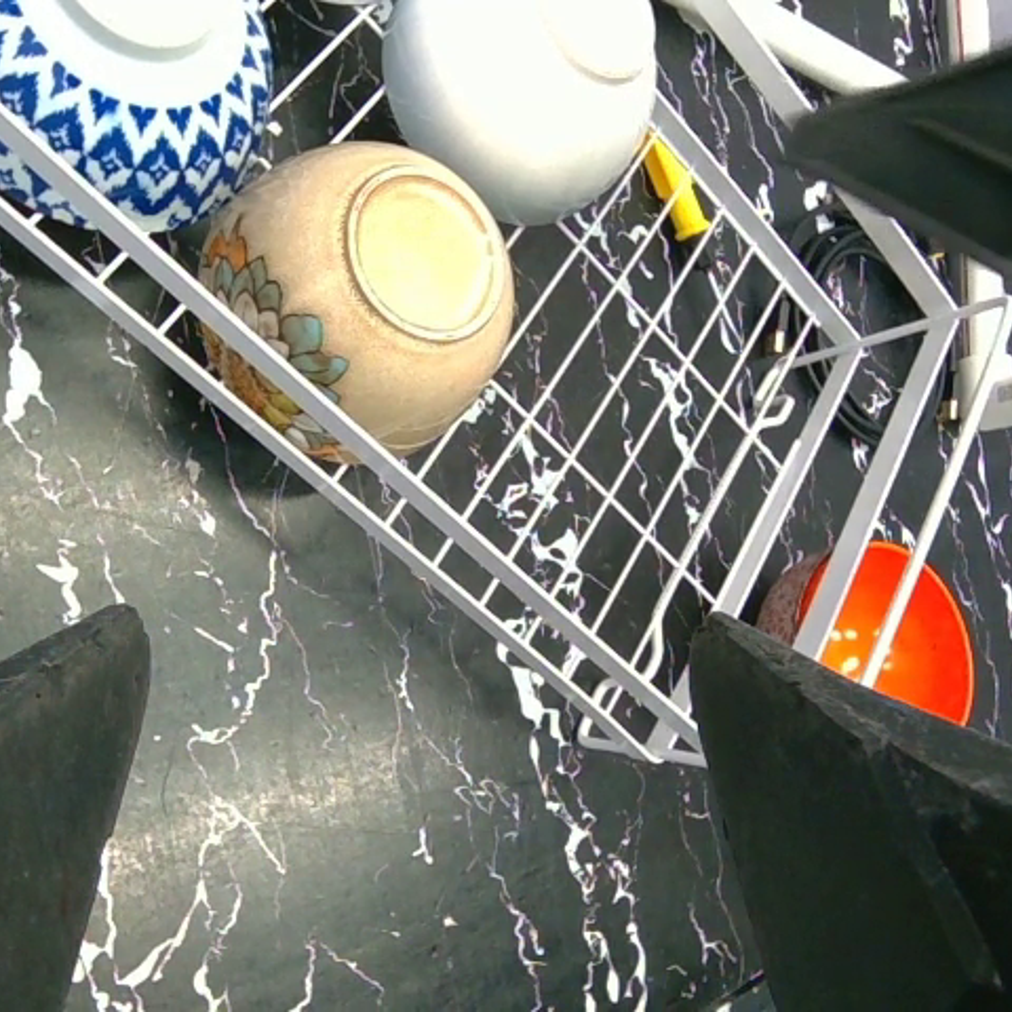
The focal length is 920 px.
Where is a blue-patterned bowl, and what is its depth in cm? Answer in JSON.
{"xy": [133, 79], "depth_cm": 26.3}
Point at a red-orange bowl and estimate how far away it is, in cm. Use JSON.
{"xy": [928, 673], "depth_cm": 47.2}
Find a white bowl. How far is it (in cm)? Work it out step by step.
Location: (517, 74)
Endpoints: (393, 112), (650, 112)
Span in the image = 650 - 393 = 257 px
Physical span: about 10.2 cm
Depth = focal length * physical span / span in the image = 920 * 10.2 / 257 = 36.5 cm
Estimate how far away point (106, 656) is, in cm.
12.9
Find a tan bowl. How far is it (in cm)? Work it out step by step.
Location: (357, 254)
Endpoints: (265, 175), (492, 374)
Span in the image = sqrt((492 - 265)^2 + (374 - 175)^2) = 302 px
Physical span: about 9.8 cm
Depth = focal length * physical span / span in the image = 920 * 9.8 / 302 = 29.9 cm
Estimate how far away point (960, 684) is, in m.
0.466
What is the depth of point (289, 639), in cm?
36.8
